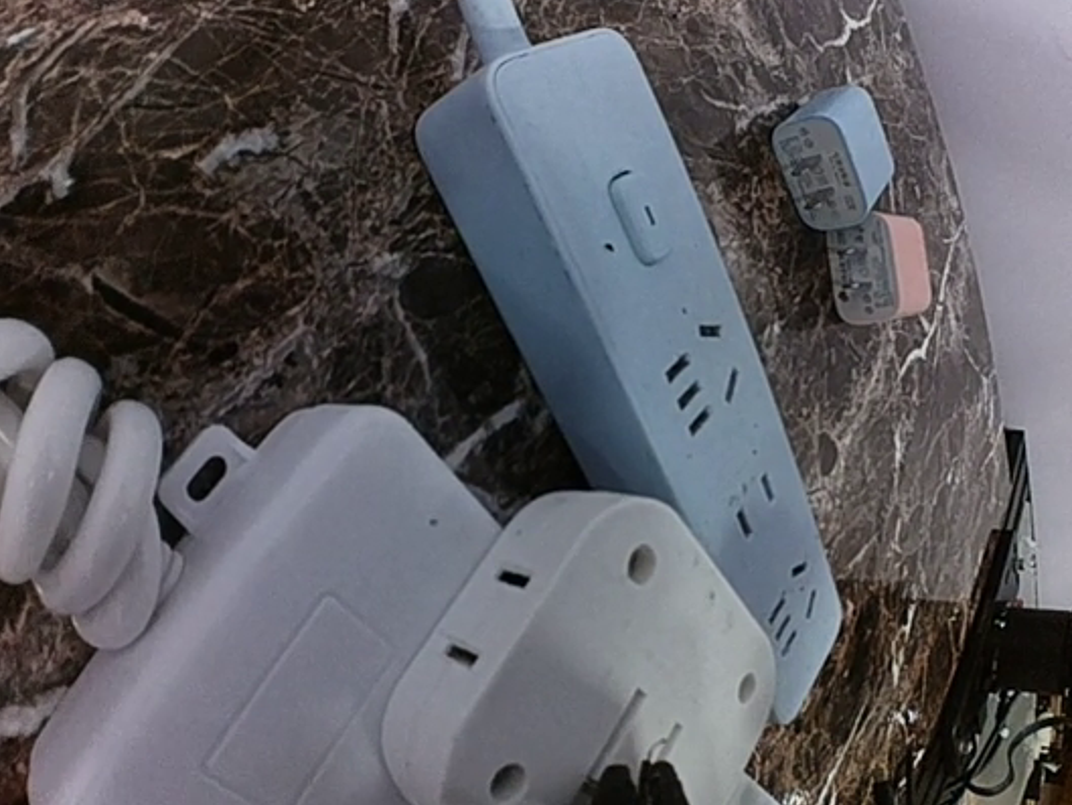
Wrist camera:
1. Determine whether the blue-grey power strip is wider than 2.5 in.
no
2. Depth-wise, the white adapter located at (596,647) or the blue-grey power strip: which comes first?
the white adapter
